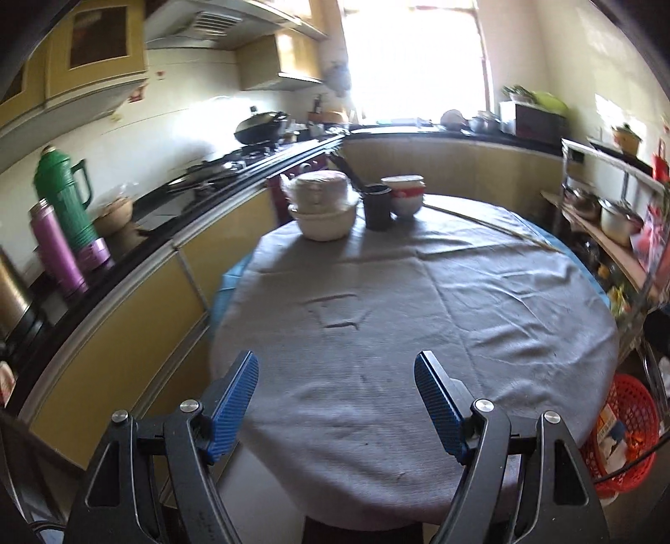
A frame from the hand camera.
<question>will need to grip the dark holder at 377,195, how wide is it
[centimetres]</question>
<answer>Just about 6.9 centimeters.</answer>
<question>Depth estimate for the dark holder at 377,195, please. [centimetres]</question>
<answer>Somewhere near 60.3 centimeters.</answer>
